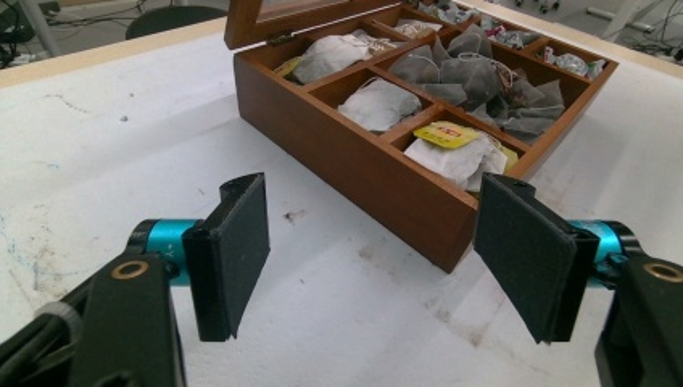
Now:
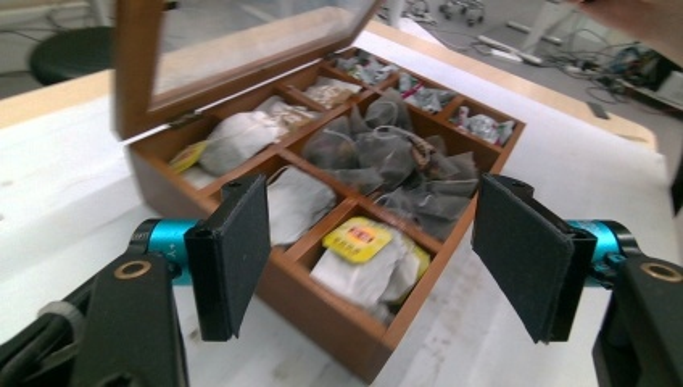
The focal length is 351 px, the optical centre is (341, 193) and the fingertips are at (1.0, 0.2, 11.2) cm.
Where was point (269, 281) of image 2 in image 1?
[359, 167]
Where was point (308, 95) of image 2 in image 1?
[392, 29]
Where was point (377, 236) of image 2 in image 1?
[465, 133]
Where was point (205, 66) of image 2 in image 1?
out of view
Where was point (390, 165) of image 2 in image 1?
[474, 83]
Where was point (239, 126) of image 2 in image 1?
[330, 45]
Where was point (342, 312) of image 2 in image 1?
[435, 182]
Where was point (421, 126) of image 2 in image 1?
[504, 60]
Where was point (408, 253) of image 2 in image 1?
[495, 151]
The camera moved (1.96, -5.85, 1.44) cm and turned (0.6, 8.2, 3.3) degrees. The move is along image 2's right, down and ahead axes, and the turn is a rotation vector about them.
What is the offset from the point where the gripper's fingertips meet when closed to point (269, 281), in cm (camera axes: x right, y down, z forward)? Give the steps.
In image 1: (359, 167)
Lens distortion: small
Corrected for the turn = (359, 167) rotated by (-0.6, -8.2, -3.3) degrees = (307, 171)
Disparity in y = 171 - 281 = -110 px
Pixels from centre = 171 - 193 = -22 px
Depth = (focal length · move down - pixels from centre · move ahead) / disparity = (351 · (-5.85) - (-22) · 1.44) / (-110) = (-2053.35 - (-31.68)) / (-110) = -2021.67 / (-110) = 18.4 cm
Right of the camera = (x - centre x) · depth / focal length = (269 - 341) · 18.4 / 351 = -3.8 cm
Down from the camera = (y - centre y) · depth / focal length = (281 - 193) · 18.4 / 351 = 4.6 cm
Offset = (right, down, depth) - fingertips = (-3.8, 4.6, 18.4) - (1.0, 0.2, 11.2) = (-4.8, 4.4, 7.2) cm
Between the fingers? no
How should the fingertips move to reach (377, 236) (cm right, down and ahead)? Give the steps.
In image 1: (465, 133)
Lens distortion: small
Corrected for the turn = (465, 133) rotated by (-0.6, -8.2, -3.3) degrees = (407, 134)
Disparity in y = 134 - 236 = -102 px
Pixels from centre = 134 - 193 = -59 px
Depth = (focal length · move down - pixels from centre · move ahead) / disparity = (351 · (-5.85) - (-59) · 1.44) / (-102) = (-2053.35 - (-84.96)) / (-102) = -1968.39 / (-102) = 19.3 cm
Right of the camera = (x - centre x) · depth / focal length = (377 - 341) · 19.3 / 351 = 2.0 cm
Down from the camera = (y - centre y) · depth / focal length = (236 - 193) · 19.3 / 351 = 2.4 cm
Offset = (right, down, depth) - fingertips = (2.0, 2.4, 19.3) - (1.0, 0.2, 11.2) = (1.0, 2.2, 8.1) cm
Between the fingers? no
